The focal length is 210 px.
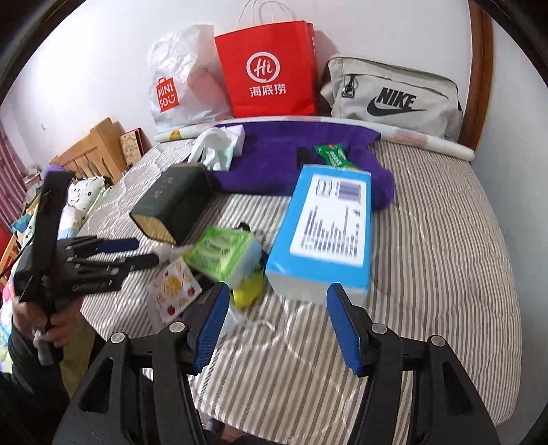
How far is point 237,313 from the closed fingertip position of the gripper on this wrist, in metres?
0.087

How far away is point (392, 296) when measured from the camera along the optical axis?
0.653 feet

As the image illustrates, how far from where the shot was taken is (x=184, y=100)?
0.441 m

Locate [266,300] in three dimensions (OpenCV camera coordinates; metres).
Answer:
(-0.012, 0.072, 0.219)

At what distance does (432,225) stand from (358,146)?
18.5 cm

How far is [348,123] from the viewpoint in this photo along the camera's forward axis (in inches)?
15.30

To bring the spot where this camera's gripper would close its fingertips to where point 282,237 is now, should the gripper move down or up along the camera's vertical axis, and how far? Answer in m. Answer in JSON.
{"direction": "up", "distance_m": 0.032}

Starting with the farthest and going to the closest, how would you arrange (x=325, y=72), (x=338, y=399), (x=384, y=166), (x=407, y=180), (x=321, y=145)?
(x=325, y=72), (x=321, y=145), (x=384, y=166), (x=407, y=180), (x=338, y=399)

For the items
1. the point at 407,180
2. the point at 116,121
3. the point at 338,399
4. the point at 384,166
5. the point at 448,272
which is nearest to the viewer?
the point at 338,399

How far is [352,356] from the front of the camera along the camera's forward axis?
0.222 ft

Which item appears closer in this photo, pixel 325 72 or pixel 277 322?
pixel 277 322

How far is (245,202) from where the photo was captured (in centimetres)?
32.0

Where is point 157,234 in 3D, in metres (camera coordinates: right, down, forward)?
(-0.178, 0.003, 0.274)

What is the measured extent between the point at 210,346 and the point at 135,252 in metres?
0.291

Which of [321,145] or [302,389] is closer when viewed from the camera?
[302,389]

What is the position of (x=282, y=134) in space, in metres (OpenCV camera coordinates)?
(0.009, -0.215, 0.426)

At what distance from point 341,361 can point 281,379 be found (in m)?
0.060

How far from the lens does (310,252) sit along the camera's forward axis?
0.178 m

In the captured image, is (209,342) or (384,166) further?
(384,166)

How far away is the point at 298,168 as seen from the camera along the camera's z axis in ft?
1.094

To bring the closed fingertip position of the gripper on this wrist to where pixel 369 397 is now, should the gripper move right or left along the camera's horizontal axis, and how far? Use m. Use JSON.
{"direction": "right", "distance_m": 0.025}

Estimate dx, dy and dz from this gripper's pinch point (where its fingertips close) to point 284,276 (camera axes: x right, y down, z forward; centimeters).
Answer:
(0.4, -0.1, 4.3)

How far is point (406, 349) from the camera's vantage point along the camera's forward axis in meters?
0.063

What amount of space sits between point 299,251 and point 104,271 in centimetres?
17.9

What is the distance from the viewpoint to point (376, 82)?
0.341 meters

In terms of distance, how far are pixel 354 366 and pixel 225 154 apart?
14.98 inches

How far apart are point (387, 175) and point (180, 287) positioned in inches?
11.99
